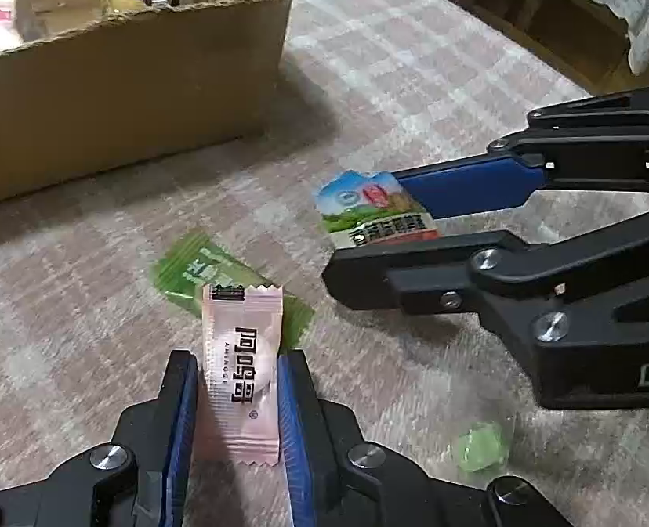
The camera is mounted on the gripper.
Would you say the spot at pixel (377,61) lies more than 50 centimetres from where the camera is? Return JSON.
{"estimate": false}
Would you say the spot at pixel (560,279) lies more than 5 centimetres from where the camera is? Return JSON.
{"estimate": true}
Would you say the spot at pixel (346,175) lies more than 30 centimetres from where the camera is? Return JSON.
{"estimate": false}
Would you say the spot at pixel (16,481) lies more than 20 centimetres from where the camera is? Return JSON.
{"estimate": false}
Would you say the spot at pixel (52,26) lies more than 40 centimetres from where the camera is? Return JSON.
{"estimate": false}
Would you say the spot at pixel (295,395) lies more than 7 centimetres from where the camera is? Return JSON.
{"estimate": true}
